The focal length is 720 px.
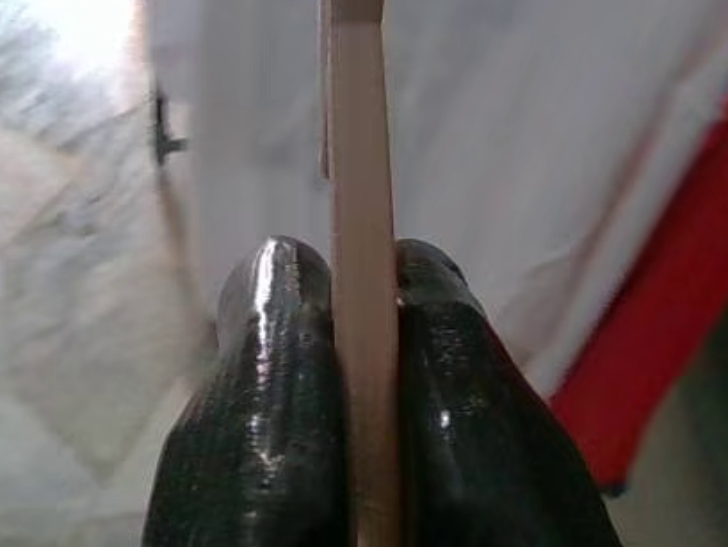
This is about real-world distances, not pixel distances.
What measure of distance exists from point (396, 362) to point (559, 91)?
16.83 inches

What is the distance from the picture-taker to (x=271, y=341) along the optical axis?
68 mm

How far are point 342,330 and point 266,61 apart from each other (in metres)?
0.561

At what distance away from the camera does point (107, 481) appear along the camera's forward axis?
0.790 metres

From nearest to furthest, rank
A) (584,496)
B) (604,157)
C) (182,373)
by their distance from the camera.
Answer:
(584,496), (604,157), (182,373)

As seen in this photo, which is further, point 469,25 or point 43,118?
point 43,118

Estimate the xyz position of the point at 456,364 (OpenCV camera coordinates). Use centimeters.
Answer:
(0.8, 0.8, 6.7)

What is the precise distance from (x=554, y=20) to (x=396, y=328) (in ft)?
1.371

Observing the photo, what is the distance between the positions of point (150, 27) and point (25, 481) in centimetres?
51.0

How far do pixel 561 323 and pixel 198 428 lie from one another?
50.2cm

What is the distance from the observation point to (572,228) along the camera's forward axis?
0.499 meters

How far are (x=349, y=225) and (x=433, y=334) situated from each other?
14 mm

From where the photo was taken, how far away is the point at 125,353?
865 mm

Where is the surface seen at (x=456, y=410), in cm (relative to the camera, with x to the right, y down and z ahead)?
(0.8, 1.2, 6.4)

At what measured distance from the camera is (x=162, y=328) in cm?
89.1

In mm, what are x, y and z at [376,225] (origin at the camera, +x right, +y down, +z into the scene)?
(1, -5, 75)

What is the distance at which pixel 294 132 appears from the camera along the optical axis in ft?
2.055

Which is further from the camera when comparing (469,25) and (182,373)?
(182,373)

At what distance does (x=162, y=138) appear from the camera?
1.017m

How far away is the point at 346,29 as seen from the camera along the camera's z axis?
0.082 metres

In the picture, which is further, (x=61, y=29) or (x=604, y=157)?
(x=61, y=29)

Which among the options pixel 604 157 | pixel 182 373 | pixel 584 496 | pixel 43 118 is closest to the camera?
pixel 584 496

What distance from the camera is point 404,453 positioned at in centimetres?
6.7
